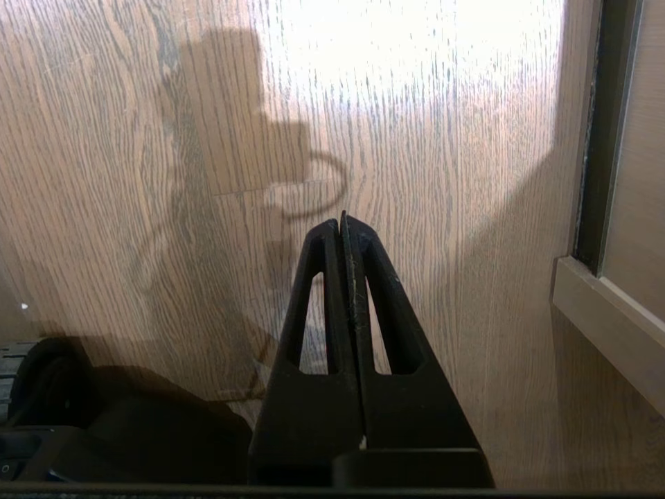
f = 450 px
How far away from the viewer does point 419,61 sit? The depth is 41.6 cm.
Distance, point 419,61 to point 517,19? I'd say 9.4 cm.
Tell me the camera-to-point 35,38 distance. That's 37.9 cm.
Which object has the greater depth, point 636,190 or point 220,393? Point 220,393, I'd say.
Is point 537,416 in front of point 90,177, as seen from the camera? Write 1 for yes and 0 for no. 0
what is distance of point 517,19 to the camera Its depth is about 41.0 cm.
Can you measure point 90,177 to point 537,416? Roughly 62.6 cm.
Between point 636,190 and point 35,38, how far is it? Approximately 54.0 cm.
